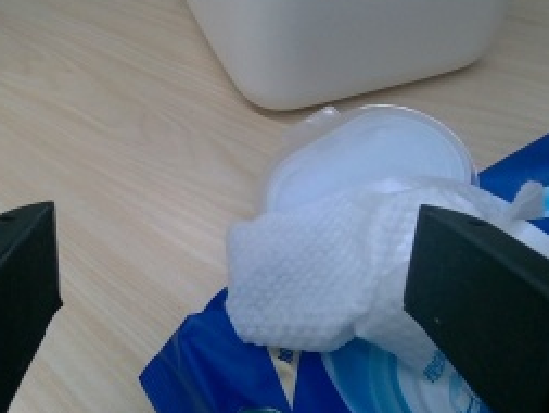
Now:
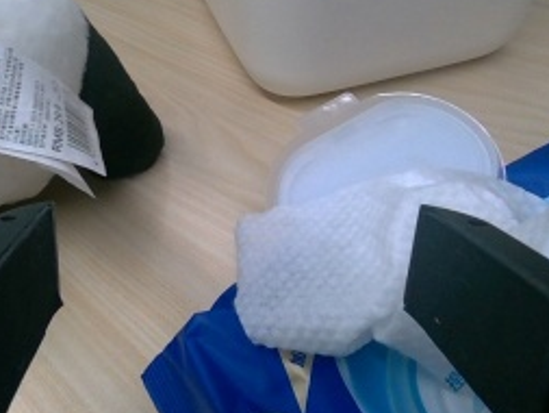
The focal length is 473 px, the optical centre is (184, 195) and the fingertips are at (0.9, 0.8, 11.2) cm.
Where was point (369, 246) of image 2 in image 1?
[350, 249]
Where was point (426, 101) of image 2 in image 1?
[403, 112]
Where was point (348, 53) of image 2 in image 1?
[330, 68]
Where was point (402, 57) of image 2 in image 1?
[382, 71]
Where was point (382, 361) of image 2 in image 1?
[365, 356]
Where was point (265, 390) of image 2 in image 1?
[256, 385]
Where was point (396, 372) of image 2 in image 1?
[377, 366]
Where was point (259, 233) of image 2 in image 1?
[248, 239]
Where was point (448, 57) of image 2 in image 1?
[425, 71]
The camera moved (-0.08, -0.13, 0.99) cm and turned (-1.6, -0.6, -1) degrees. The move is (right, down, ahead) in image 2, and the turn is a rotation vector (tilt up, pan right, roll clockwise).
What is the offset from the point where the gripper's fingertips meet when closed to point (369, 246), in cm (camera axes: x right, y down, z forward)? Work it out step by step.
In image 1: (350, 249)
Lens distortion: small
Without the rotation = (350, 249) rotated by (1.6, 0.6, 1) degrees = (354, 239)
Shift in x = 354 - 369 = -15 px
Pixels from centre = 354 - 184 = 170 px
Depth = (focal length * move right - pixels from centre * move ahead) / shift = (473 * (-0.08) - 170 * 0.99) / (-15) = (-37.84 - 168.3) / (-15) = -206.14 / (-15) = 13.7 cm
Right of the camera = (x - centre x) * depth / focal length = (369 - 184) * 13.7 / 473 = 5.4 cm
Down from the camera = (y - centre y) * depth / focal length = (246 - 195) * 13.7 / 473 = 1.5 cm
Offset = (right, down, depth) - fingertips = (5.4, 1.5, 13.7) - (0.9, 0.8, 11.2) = (4.5, 0.7, 2.5) cm
Is that point where the fingertips would close? no
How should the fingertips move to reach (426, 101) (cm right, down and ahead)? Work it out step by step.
In image 1: (403, 112)
Lens distortion: small
Without the rotation = (403, 112) rotated by (1.6, 0.6, 1) degrees = (412, 102)
Shift in x = 412 - 426 = -14 px
Pixels from centre = 412 - 184 = 228 px
Depth = (focal length * move right - pixels from centre * move ahead) / shift = (473 * (-0.08) - 228 * 0.99) / (-14) = (-37.84 - 225.72) / (-14) = -263.56 / (-14) = 18.8 cm
Right of the camera = (x - centre x) * depth / focal length = (426 - 184) * 18.8 / 473 = 9.6 cm
Down from the camera = (y - centre y) * depth / focal length = (101 - 195) * 18.8 / 473 = -3.7 cm
Offset = (right, down, depth) - fingertips = (9.6, -3.7, 18.8) - (0.9, 0.8, 11.2) = (8.7, -4.5, 7.6) cm
Is that point where the fingertips would close? no
